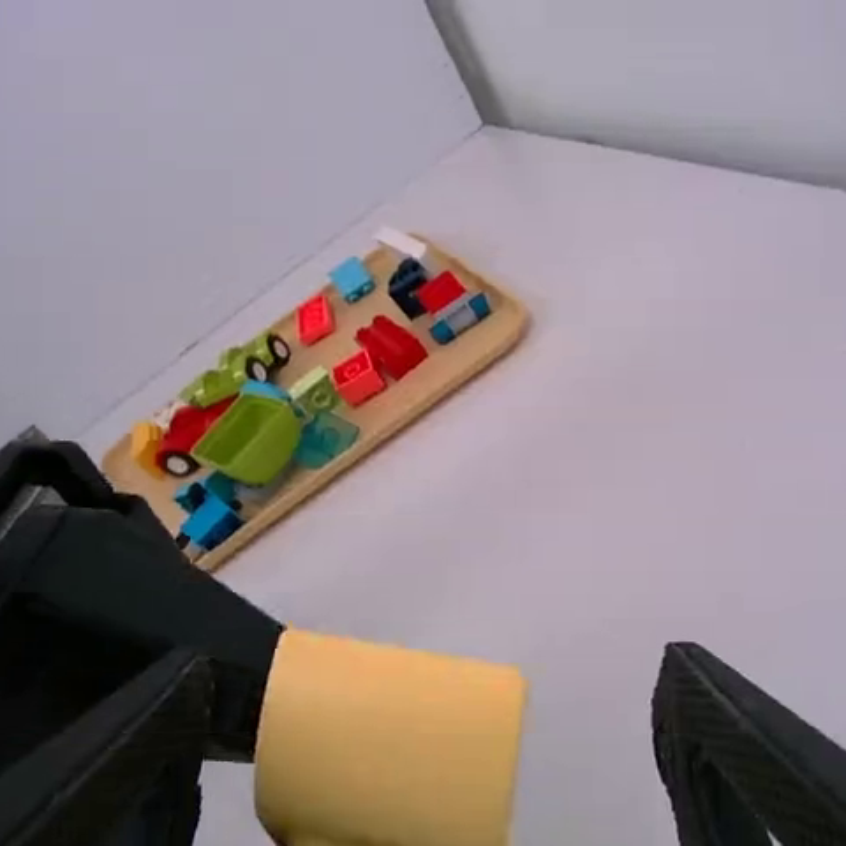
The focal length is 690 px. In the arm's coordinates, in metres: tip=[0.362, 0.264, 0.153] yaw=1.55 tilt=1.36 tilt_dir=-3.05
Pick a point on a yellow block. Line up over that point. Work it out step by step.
Yellow block: at (386, 742)
Spot straight below the gripper: (437, 684)
Gap right in the image ≈ -0.001 m
Gap up in the image ≈ -0.013 m
Image right, in the arm's axes = (cos(yaw), sin(yaw)) = (cos(1.55), sin(1.55)) = (0.021, 1.000)
Image up, in the arm's axes = (-sin(yaw), cos(yaw)) = (-1.000, 0.021)
Move = gap right × image right + gap up × image up = -0.001 × (0.021, 1.000) + (-0.013) × (-1.000, 0.021) = (0.013, -0.001) m
New position = tip + move = (0.362, 0.264) + (0.013, -0.001) = (0.375, 0.263) m
Distance to move = √(0.013² + (-0.001)²) = 0.013 m
Already lined up (within 0.02 m)? 0.013 < 0.02, so yes
